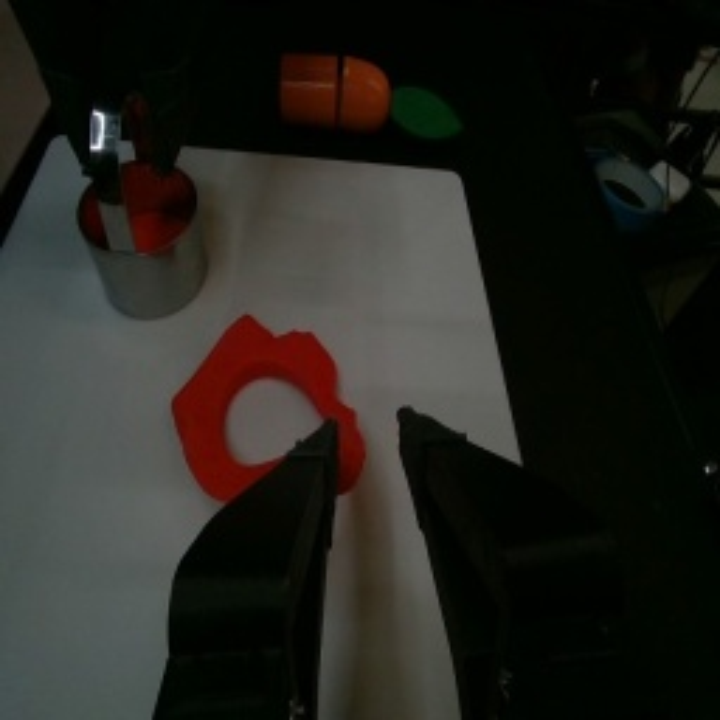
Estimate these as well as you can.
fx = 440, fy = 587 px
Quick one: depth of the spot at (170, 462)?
19.5 centimetres

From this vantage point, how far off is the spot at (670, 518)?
21.6 centimetres

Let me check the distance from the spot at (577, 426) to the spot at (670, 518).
5.3 centimetres

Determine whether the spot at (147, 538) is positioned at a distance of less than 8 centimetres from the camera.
no

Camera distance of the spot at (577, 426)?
23.4 centimetres

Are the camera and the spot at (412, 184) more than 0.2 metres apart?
yes

